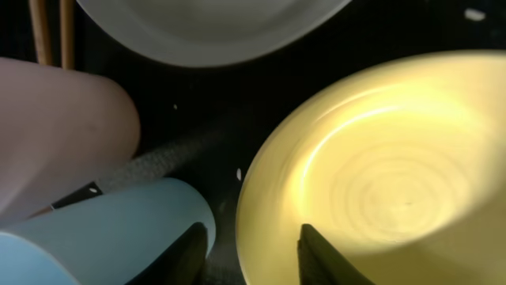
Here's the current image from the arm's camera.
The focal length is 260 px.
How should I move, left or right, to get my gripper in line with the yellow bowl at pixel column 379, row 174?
right
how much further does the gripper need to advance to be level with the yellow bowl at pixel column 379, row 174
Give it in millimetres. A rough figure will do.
27 millimetres
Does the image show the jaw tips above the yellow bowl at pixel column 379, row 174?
no
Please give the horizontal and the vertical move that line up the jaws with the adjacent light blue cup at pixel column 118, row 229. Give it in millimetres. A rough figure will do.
left: 49 millimetres / up: 1 millimetre
